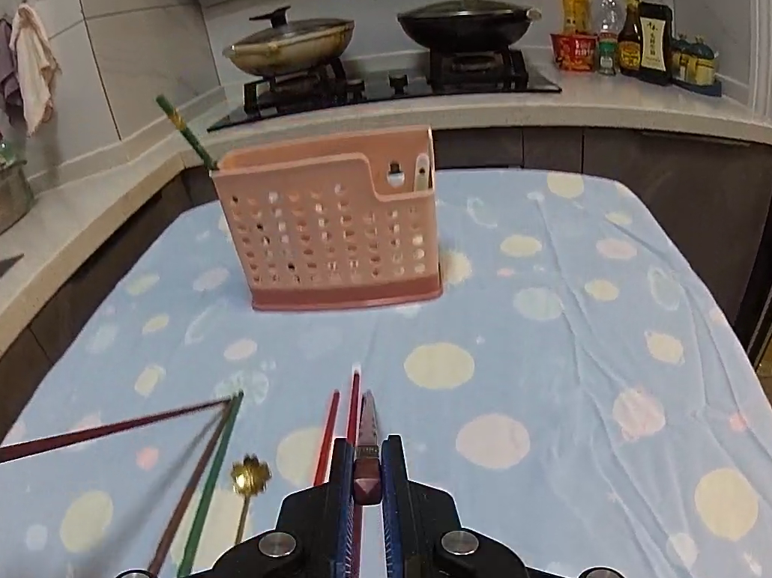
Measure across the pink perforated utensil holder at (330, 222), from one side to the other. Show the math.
Actual size ≈ 15.8 cm
Edge pixels: (320, 137), (336, 309)
Size in pixels = √((336 − 320)² + (309 − 137)²) = 173 px
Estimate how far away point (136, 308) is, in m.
0.486
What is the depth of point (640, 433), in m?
0.274
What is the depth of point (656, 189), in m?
0.782
